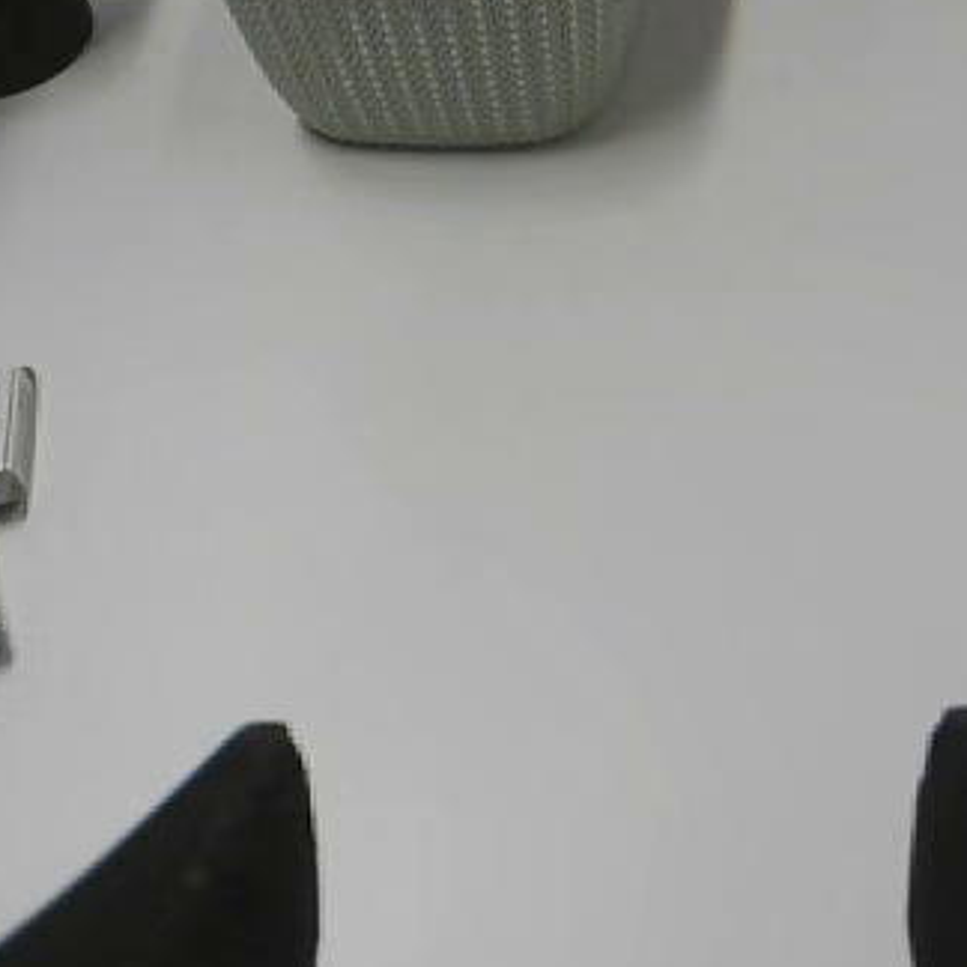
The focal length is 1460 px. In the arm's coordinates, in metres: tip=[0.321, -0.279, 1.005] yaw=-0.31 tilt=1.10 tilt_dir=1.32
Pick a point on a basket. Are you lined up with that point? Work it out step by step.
Basket: at (455, 4)
Where the gripper would land if lowered vertically: below the image
Offset right in the image ≈ -0.063 m
Offset up in the image ≈ 0.369 m
Image right, in the arm's axes = (cos(yaw), sin(yaw)) = (cos(-0.31), sin(-0.31)) = (0.952, -0.305)
Image up, in the arm's axes = (-sin(yaw), cos(yaw)) = (0.305, 0.952)
Move = offset right × image right + offset up × image up = -0.063 × (0.952, -0.305) + 0.369 × (0.305, 0.952) = (0.053, 0.371) m
Target = tip + move = (0.321, -0.279) + (0.053, 0.371) = (0.374, 0.092) m
Length of the move = √(0.053² + 0.371²) = 0.375 m
Lined up (within 0.02 m)? 0.375 ≥ 0.02, so no
